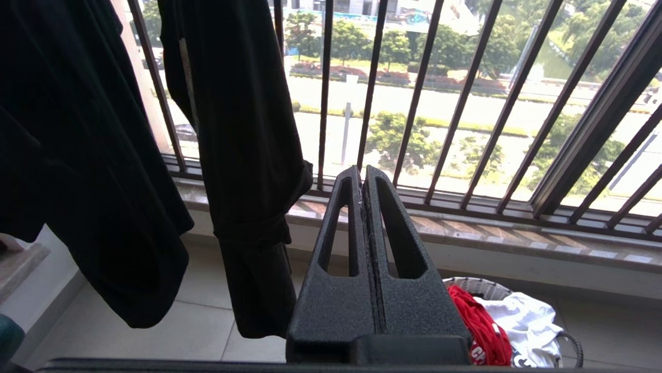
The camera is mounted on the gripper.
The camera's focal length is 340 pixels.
Give the depth of the basket @ x=468, y=284 relative to the camera. In centimeters, please. Number only.
102.7

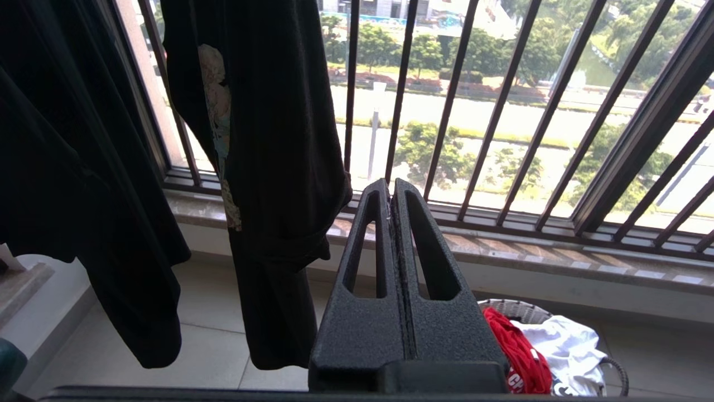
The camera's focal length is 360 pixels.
Give the depth of pixel x=563, y=254 relative to the camera. In centimeters, please. Number only.
120.5

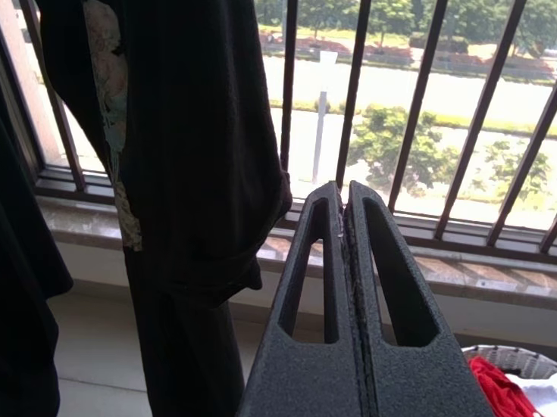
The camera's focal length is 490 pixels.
Give the depth of pixel x=497, y=76 relative to the camera. In centimeters, please. Number only.
94.3

